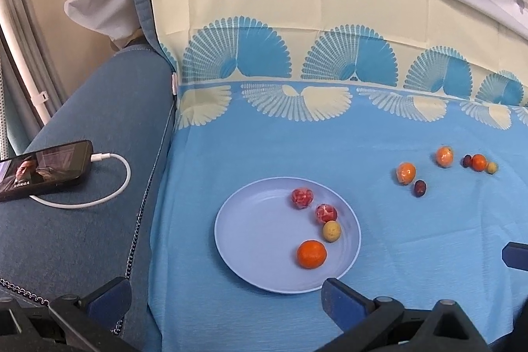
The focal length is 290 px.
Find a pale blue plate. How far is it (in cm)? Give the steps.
Position in the image: (261, 229)
Opposite edges: (214, 235), (360, 235)
Apparent span = 360 - 214 = 146 px
Real span ≈ 19.9 cm
Depth = focal length × real span / apparent span = 290 × 19.9 / 146 = 39.5 cm
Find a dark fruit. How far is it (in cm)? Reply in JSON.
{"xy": [421, 187], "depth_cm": 42.0}
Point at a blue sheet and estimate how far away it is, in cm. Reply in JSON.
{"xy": [433, 247], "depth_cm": 35.5}
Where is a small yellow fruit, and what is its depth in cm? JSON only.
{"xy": [331, 231], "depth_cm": 37.9}
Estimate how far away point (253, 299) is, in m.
0.341
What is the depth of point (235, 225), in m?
0.413
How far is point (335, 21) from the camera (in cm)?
56.7
